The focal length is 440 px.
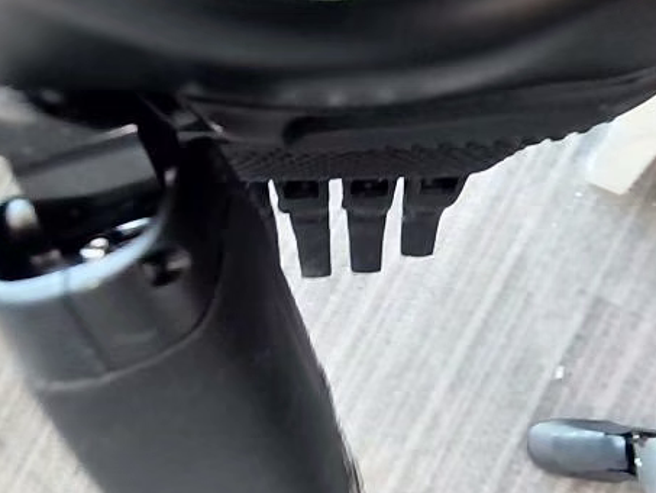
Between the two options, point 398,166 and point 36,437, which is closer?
point 398,166

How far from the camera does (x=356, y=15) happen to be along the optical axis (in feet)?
0.153

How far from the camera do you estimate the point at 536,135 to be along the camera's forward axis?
0.070 meters

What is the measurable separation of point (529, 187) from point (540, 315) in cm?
18.4

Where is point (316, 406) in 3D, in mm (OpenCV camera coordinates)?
(-2, 30, 82)

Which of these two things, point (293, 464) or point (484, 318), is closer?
point (293, 464)

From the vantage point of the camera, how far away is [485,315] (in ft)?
2.042

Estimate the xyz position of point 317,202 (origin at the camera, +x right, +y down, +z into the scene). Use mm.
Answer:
(-3, -13, 128)

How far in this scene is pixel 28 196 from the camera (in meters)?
0.053

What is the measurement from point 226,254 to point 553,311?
0.628m

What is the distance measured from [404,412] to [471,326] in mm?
159

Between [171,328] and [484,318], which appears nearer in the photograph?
[171,328]

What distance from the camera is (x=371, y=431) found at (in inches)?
25.68

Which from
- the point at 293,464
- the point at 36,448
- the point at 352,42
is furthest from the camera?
the point at 36,448

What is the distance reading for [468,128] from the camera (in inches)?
2.63

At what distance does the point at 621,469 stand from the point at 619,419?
0.208 ft

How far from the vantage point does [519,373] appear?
1.949 ft

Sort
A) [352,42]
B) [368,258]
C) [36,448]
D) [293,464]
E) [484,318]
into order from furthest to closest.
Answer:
[36,448] > [484,318] > [368,258] > [293,464] > [352,42]

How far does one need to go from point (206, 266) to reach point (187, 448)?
0.026m

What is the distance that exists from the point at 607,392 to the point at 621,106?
0.619m

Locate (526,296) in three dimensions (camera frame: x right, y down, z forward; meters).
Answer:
(0.278, 0.070, 0.607)

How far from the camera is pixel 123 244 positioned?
0.053 meters

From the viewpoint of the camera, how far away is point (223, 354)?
0.061 metres
